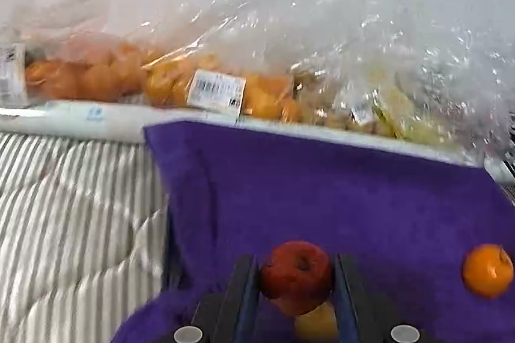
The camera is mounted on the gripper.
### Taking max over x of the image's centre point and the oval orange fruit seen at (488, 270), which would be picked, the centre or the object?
the object

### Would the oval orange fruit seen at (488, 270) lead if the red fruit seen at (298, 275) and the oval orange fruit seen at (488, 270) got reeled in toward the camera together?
no

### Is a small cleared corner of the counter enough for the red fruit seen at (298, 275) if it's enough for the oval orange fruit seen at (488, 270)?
yes

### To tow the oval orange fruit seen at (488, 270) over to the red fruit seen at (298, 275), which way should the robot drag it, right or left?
left

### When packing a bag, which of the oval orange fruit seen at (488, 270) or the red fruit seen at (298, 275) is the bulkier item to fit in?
the oval orange fruit

